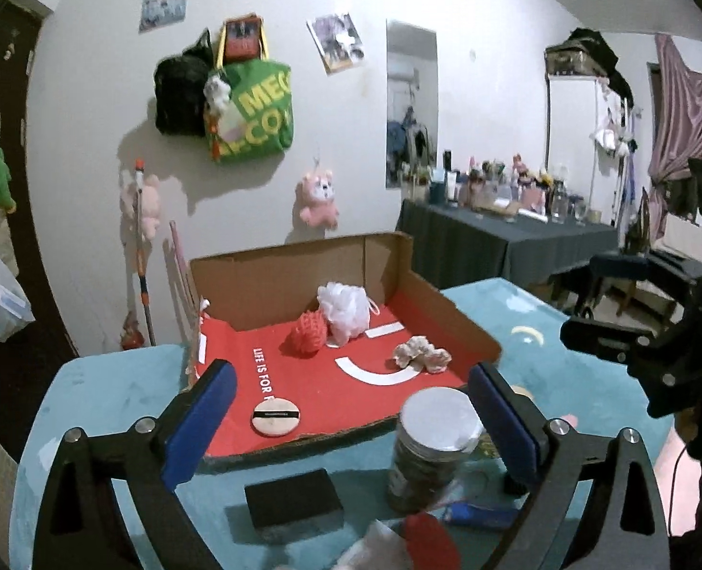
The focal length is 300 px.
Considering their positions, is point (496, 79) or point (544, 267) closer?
point (544, 267)

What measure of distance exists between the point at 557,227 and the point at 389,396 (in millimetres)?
1178

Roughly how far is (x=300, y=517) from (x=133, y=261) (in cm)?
128.2

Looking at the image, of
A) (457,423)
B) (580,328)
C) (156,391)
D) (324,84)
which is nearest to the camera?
(580,328)

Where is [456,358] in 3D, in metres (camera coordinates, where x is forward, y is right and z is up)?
(0.391, 0.149, -0.104)

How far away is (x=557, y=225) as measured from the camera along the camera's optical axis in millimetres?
1086

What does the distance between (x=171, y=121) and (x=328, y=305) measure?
0.907 metres

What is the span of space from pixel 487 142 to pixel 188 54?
155.8 cm

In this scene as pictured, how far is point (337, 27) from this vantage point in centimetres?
91.7

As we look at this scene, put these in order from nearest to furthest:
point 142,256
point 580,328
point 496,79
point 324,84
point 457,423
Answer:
1. point 580,328
2. point 457,423
3. point 142,256
4. point 324,84
5. point 496,79

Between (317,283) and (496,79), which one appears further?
(496,79)

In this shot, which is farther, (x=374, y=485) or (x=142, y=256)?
(x=142, y=256)

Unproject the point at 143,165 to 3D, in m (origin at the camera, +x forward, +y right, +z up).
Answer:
(0.835, -0.775, 0.443)

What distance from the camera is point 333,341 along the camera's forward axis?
445mm

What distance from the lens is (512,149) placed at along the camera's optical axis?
150.9 cm

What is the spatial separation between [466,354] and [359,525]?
263 millimetres

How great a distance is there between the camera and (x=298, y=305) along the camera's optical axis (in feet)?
1.596

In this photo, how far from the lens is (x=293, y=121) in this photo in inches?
41.70

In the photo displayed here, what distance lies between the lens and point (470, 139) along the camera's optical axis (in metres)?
1.380

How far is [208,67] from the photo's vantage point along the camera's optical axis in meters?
0.732

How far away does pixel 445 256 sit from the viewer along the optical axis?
3.768 ft

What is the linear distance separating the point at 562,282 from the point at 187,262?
2.118 metres

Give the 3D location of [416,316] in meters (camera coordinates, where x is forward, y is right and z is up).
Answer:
(0.486, 0.110, -0.053)
